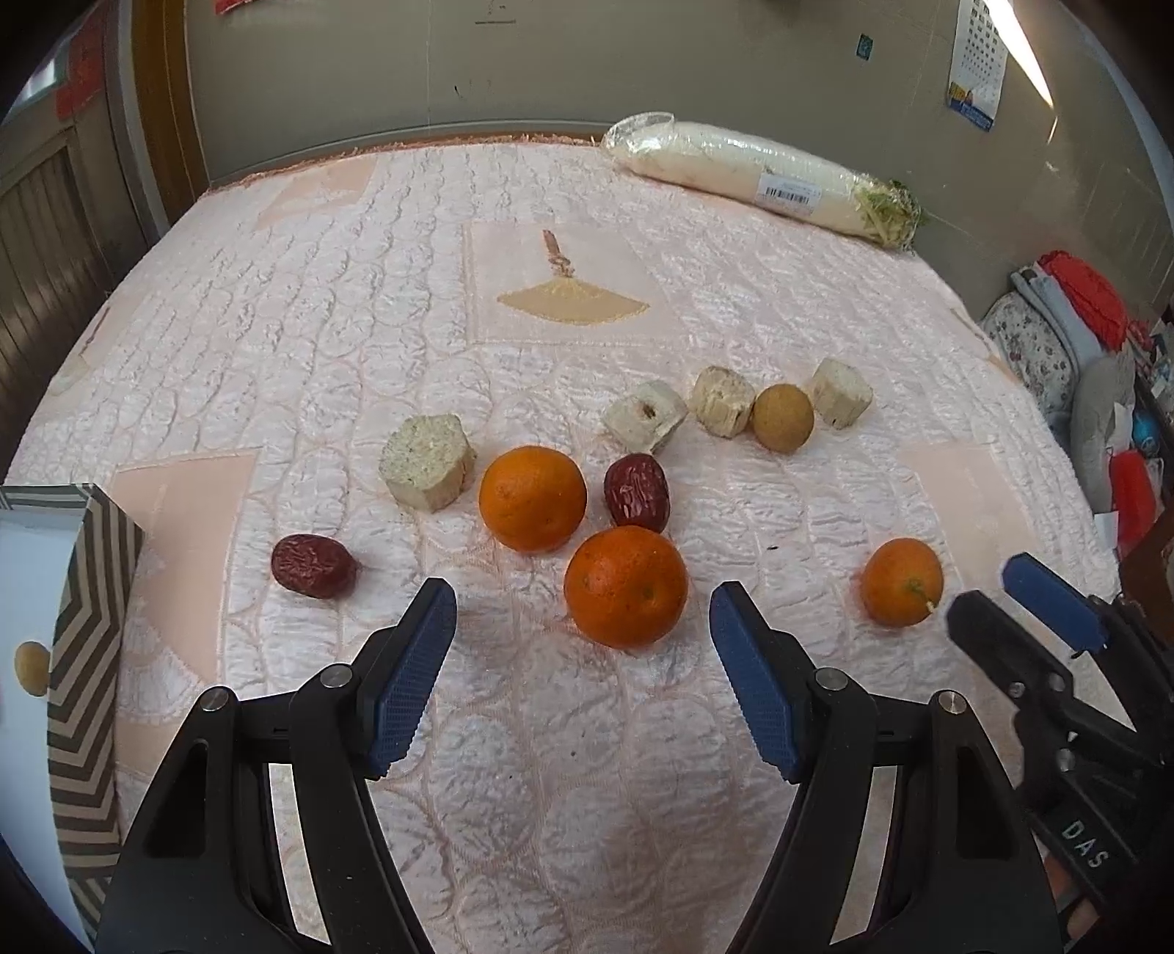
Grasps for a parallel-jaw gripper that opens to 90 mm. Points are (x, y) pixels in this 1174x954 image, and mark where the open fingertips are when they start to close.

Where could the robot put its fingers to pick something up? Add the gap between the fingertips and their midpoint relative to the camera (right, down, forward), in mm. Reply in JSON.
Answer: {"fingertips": [[506, 649], [718, 556]], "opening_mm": 71, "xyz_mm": [12, 35, 127]}

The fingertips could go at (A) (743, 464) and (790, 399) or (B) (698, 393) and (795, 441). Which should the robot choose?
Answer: A

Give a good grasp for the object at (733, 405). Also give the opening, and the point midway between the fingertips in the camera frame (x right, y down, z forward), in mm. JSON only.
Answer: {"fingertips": [[664, 424], [732, 359]], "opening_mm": 59, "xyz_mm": [51, -38, 182]}

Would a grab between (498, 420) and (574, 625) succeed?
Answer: No

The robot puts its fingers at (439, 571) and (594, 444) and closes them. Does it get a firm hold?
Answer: Yes

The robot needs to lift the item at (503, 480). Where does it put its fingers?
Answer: [[437, 591], [610, 443]]

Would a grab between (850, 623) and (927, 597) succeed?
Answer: Yes

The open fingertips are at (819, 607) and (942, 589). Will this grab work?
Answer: Yes

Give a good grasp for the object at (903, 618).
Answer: [[858, 672], [911, 533]]

